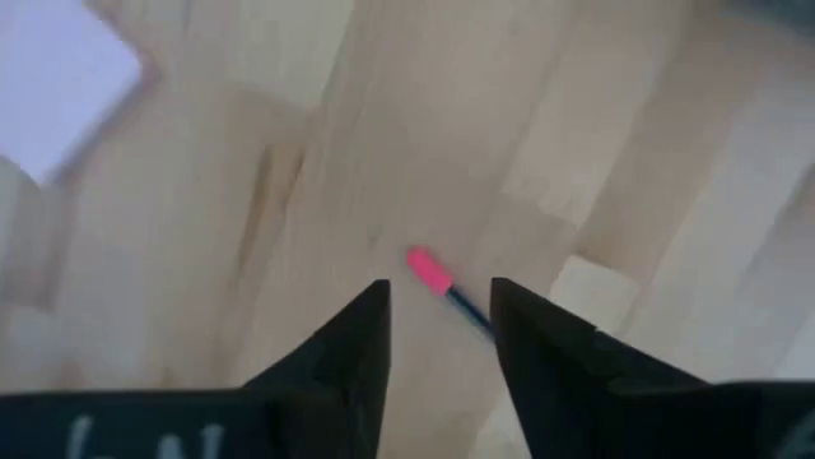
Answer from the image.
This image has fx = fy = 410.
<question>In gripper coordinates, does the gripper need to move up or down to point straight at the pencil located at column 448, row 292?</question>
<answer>down</answer>
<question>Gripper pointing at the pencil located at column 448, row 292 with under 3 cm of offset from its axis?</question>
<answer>no</answer>
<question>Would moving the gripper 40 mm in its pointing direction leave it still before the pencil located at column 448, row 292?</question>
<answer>yes</answer>
